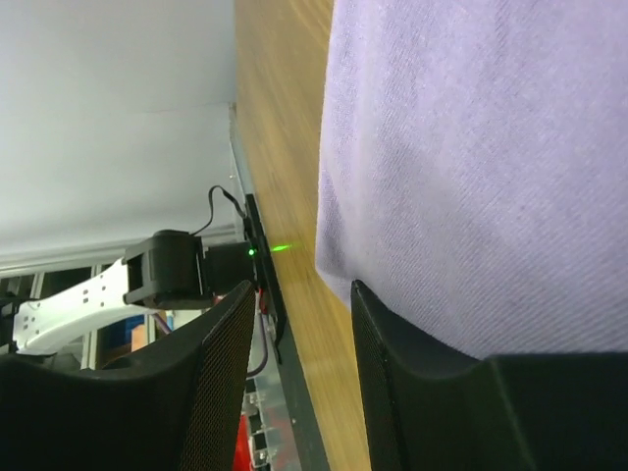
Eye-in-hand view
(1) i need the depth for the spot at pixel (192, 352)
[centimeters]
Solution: 8.1 cm
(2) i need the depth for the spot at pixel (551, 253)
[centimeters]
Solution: 7.6 cm
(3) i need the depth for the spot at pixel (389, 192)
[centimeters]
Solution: 12.2 cm
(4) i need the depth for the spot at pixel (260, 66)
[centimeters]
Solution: 35.1 cm
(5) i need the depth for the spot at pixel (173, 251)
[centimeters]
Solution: 42.8 cm
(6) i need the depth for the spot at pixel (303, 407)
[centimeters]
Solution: 35.8 cm
